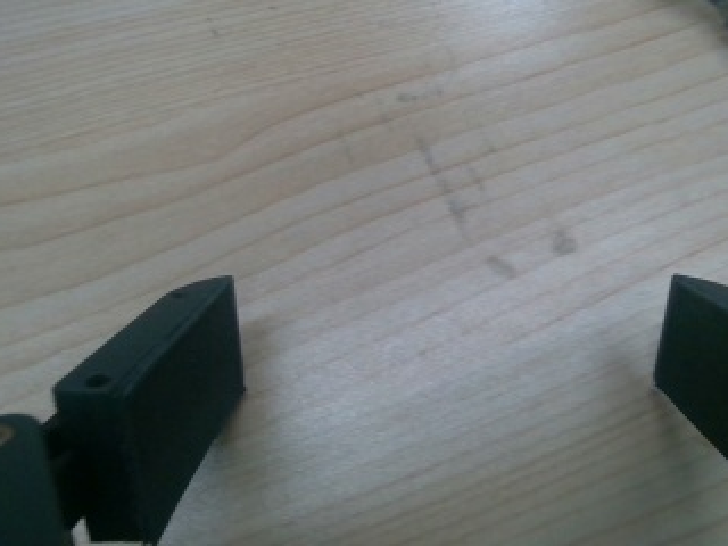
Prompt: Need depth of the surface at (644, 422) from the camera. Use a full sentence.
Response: The surface at (644, 422) sits 97 millimeters from the camera.

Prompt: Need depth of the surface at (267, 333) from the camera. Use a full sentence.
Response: The surface at (267, 333) sits 109 millimeters from the camera.

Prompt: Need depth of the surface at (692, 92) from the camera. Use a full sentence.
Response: The surface at (692, 92) sits 132 millimeters from the camera.

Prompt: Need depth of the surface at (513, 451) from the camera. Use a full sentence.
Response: The surface at (513, 451) sits 96 millimeters from the camera.

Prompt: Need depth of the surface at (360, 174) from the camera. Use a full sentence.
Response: The surface at (360, 174) sits 125 millimeters from the camera.

